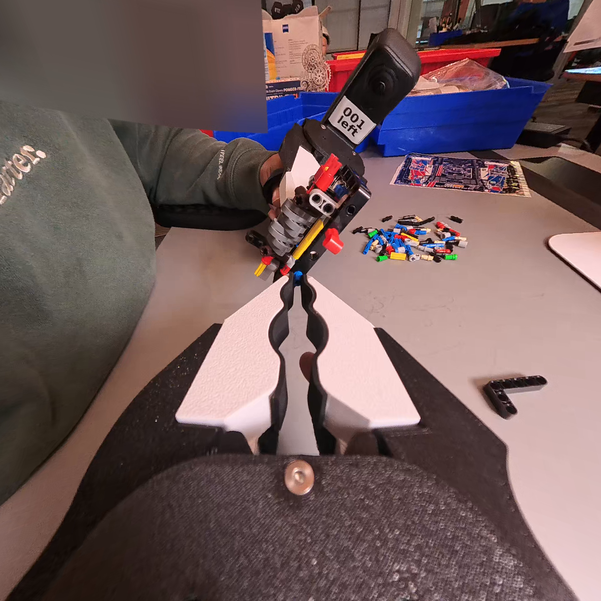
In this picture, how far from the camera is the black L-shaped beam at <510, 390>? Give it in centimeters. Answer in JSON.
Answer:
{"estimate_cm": 17.1}
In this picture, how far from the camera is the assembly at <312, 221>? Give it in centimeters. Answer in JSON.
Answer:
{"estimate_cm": 14.9}
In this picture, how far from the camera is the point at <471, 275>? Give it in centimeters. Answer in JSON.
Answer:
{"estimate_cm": 26.3}
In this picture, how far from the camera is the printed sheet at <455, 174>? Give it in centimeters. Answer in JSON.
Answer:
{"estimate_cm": 45.3}
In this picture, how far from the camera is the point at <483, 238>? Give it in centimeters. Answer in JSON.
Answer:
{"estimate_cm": 30.8}
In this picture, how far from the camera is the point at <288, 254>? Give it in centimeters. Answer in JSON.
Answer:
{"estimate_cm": 16.8}
